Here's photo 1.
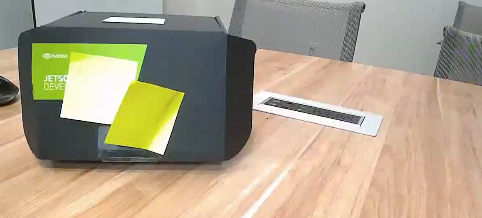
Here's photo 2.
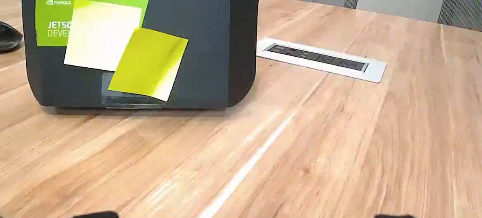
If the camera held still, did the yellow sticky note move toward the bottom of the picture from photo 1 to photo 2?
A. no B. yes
A
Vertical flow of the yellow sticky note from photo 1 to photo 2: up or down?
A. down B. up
B
